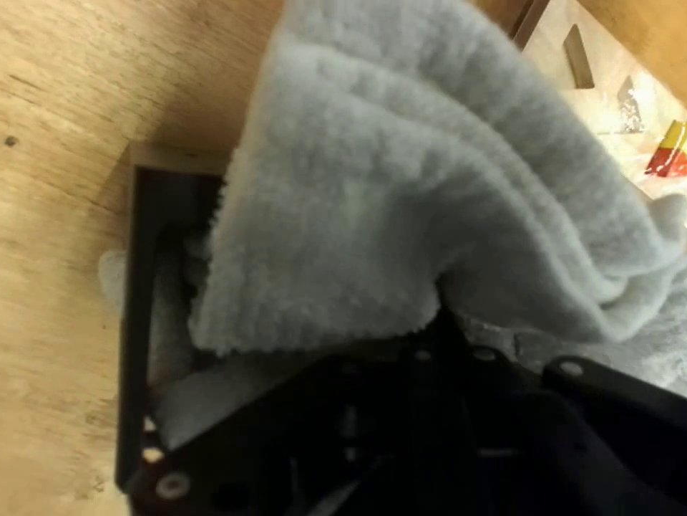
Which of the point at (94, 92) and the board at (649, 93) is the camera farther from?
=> board at (649, 93)
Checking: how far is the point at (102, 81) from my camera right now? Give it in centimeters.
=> 21.5
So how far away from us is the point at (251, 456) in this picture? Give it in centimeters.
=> 9.1
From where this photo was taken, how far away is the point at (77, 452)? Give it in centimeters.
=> 24.8
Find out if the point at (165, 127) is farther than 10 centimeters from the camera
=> yes
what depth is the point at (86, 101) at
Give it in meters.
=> 0.214
